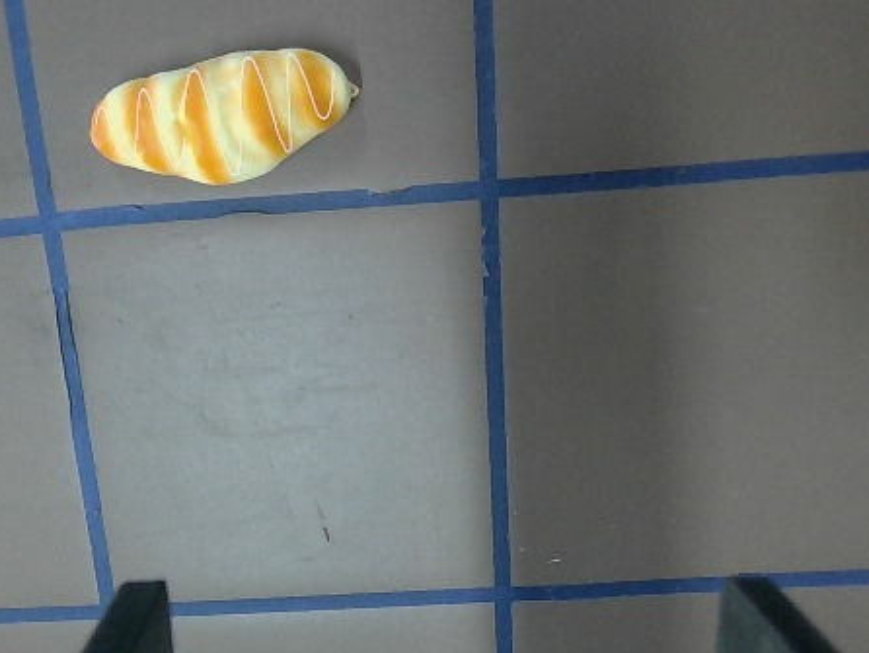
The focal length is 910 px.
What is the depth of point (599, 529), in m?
0.531
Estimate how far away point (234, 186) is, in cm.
48.7
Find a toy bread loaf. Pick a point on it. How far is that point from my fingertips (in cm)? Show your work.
Where the fingertips would meet: at (446, 592), depth ≈ 15.9 cm
Toy bread loaf: at (215, 121), depth ≈ 44.3 cm
Forward = object depth − fingertip depth = 44.3 − 15.9 = 28.4 cm
Right of the fingertips ≈ -9.2 cm
Down from the fingertips ≈ -16.0 cm
Total distance = √(forward² + right² + down²) = √(28.4² + (-9.2)² + (-16.0)²) = 33.9 cm
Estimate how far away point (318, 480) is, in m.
0.532
